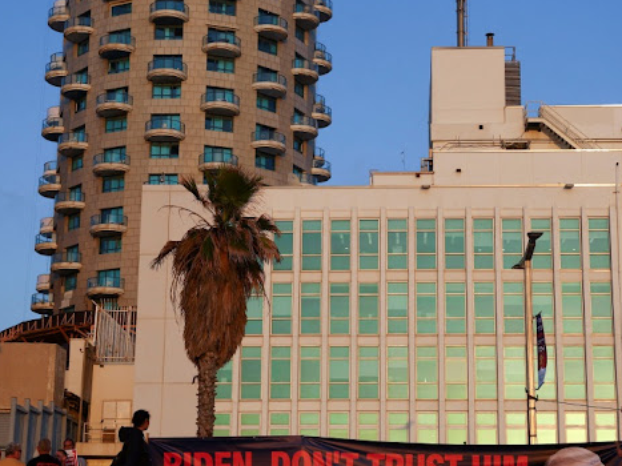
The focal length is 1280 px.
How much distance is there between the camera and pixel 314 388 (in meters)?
60.2

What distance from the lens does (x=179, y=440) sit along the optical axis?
19.2m

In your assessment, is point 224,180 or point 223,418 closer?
point 224,180

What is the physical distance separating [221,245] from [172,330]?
21806 mm

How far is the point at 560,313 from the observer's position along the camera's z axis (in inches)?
2378

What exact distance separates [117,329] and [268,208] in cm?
2130

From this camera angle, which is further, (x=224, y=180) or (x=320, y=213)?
(x=320, y=213)

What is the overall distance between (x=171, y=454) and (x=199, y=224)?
1695 inches

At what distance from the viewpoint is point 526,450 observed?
18.5 meters

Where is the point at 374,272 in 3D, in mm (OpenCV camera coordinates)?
(3091, 1901, 61945)

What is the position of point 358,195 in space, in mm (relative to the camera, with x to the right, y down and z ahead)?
(2351, -1861, 62857)

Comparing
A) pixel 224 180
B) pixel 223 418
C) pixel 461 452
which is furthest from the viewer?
pixel 223 418

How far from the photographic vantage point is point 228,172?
4098cm

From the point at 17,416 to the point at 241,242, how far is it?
15.5 m

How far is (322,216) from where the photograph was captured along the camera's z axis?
2462 inches

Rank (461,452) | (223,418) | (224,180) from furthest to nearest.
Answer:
(223,418) > (224,180) > (461,452)

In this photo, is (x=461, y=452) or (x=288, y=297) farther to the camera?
(x=288, y=297)

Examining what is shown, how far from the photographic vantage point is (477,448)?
18.5m

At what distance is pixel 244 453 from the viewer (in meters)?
18.9

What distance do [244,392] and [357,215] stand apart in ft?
33.5

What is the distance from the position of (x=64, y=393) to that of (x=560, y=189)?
26.2 metres

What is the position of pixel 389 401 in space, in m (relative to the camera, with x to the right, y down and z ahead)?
(3.69, 7.92, 60.15)

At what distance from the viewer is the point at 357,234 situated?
205 feet
